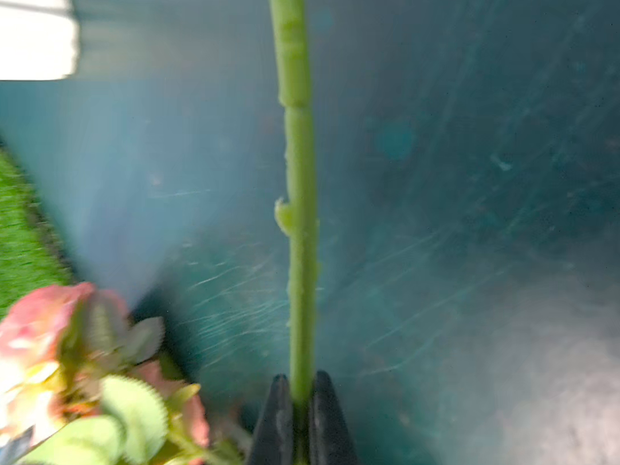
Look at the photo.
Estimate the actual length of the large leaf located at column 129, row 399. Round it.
I make the large leaf located at column 129, row 399 about 0.04 meters.
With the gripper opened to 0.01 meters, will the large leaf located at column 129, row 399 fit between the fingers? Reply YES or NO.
NO
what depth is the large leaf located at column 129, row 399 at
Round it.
It's 0.19 meters away.
